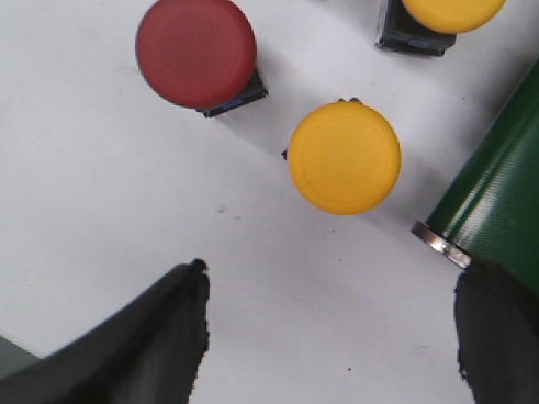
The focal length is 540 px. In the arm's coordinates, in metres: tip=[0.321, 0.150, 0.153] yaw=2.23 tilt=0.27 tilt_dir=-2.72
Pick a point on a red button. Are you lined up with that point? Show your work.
Red button: at (197, 45)
Spot straight below the gripper: (308, 218)
Offset right in the image ≈ -0.041 m
Offset up in the image ≈ 0.068 m
Image right, in the arm's axes = (cos(yaw), sin(yaw)) = (cos(2.23), sin(2.23)) = (-0.612, 0.790)
Image up, in the arm's axes = (-sin(yaw), cos(yaw)) = (-0.790, -0.612)
Move = offset right · image right + offset up · image up = -0.041 · (-0.612, 0.790) + 0.068 · (-0.790, -0.612) = (-0.029, -0.074) m
Goal = tip + move = (0.321, 0.150) + (-0.029, -0.074) = (0.292, 0.076) m
Length of the move = √((-0.029)² + (-0.074)²) = 0.079 m
Lined up (within 0.02 m)? 0.079 ≥ 0.02, so no
